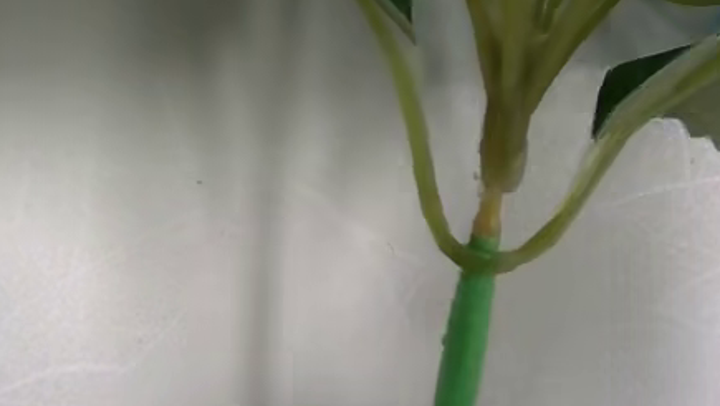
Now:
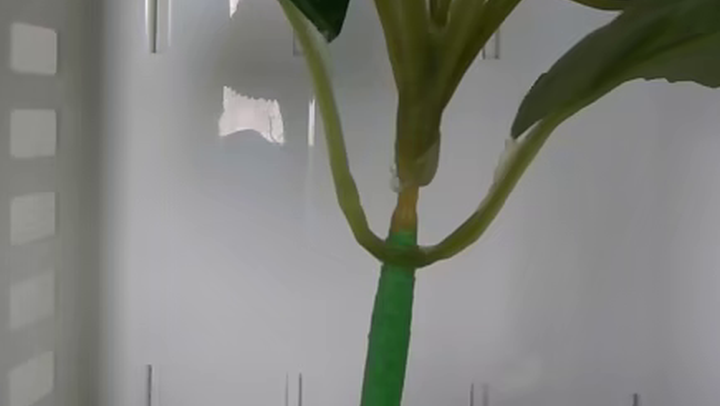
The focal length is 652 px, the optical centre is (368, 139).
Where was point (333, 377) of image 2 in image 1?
out of view
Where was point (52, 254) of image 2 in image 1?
out of view
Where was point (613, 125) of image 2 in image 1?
out of view
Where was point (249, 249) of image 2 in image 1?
out of view
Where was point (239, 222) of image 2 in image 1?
out of view
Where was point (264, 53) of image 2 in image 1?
out of view
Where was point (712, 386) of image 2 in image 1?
out of view
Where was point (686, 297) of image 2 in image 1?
out of view
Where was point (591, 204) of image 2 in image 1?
out of view
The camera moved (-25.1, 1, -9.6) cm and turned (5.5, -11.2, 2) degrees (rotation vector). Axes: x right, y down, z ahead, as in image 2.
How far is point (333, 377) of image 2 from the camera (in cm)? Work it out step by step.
In image 1: out of view, so can't triangulate
Estimated depth ≈ 22.0 cm
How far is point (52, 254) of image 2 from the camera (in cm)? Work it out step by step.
In image 1: out of view, so can't triangulate
Estimated depth ≈ 21.2 cm
